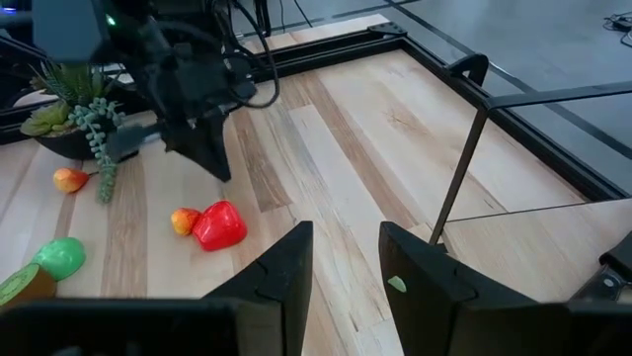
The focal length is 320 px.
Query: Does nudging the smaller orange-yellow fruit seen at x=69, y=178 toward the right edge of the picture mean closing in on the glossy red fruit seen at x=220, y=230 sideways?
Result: yes
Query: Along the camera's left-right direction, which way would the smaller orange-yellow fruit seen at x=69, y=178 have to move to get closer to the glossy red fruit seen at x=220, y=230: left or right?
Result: right
